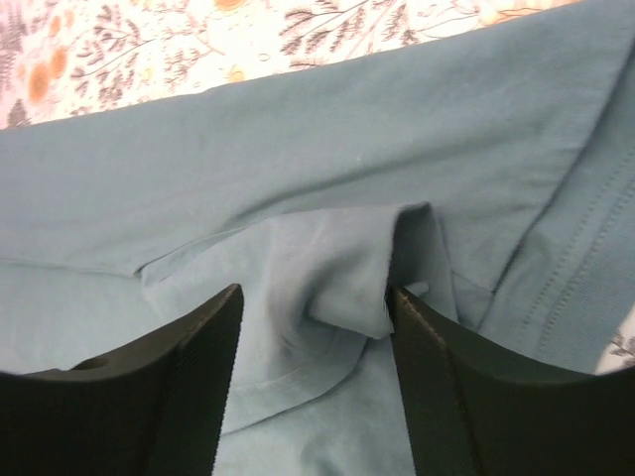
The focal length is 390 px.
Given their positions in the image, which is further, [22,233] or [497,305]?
[22,233]

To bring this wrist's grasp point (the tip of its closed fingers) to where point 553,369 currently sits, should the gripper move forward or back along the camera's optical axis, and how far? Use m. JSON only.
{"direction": "back", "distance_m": 0.075}

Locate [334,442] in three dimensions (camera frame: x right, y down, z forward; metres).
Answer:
(0.009, 0.103, 0.199)

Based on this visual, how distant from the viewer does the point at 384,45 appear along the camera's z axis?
190mm

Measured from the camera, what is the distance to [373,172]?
19.1cm

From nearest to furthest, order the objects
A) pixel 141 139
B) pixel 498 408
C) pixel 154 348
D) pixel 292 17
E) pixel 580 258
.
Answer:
pixel 498 408
pixel 154 348
pixel 580 258
pixel 292 17
pixel 141 139

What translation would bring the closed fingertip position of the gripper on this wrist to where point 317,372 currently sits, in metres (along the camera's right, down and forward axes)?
(0.001, 0.042, 0.033)

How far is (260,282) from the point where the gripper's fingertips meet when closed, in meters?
0.044

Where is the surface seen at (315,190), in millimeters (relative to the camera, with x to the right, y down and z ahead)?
(-2, -28, 209)

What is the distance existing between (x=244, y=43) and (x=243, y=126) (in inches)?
2.08

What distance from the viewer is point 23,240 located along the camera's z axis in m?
0.381

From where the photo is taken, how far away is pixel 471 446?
0.223ft

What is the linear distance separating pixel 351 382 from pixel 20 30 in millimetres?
486

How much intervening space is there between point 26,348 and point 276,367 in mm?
336

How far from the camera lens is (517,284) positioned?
15.7cm

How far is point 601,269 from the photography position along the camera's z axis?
143 mm

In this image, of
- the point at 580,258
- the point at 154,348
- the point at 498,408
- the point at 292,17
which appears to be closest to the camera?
the point at 498,408

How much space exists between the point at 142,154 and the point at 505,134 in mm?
242

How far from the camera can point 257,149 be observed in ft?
0.755

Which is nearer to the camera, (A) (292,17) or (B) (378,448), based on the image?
(B) (378,448)

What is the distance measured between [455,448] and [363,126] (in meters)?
0.155

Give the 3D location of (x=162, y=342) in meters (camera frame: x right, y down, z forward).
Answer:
(-0.036, 0.023, 0.089)

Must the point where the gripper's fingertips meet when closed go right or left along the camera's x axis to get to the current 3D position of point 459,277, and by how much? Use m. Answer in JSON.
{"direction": "right", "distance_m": 0.063}

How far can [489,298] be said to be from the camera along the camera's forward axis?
0.534 feet

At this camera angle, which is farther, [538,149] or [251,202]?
[251,202]

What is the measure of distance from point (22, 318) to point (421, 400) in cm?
43.1

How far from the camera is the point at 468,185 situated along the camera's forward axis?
0.551 feet
